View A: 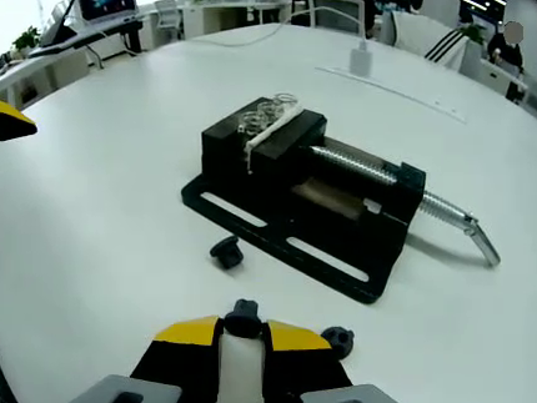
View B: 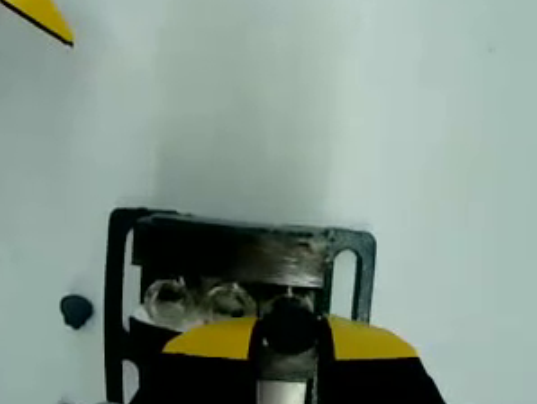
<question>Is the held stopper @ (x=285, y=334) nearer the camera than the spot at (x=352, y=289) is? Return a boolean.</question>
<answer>true</answer>
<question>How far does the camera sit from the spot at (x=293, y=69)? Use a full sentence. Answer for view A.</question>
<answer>The distance from the camera to the spot at (x=293, y=69) is 17.0in.</answer>
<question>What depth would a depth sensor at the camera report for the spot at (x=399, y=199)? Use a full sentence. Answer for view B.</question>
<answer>The spot at (x=399, y=199) appears at a camera distance of 7.5in.</answer>
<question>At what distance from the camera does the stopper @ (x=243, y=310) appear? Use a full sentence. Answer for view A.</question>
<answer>Measured from the camera, the stopper @ (x=243, y=310) is 4.7in away.</answer>
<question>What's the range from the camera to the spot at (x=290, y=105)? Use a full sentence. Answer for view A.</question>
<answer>The spot at (x=290, y=105) appears at a camera distance of 7.5in.</answer>
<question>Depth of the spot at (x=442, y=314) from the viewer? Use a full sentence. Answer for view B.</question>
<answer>By my estimate, the spot at (x=442, y=314) is 7.4in from the camera.</answer>
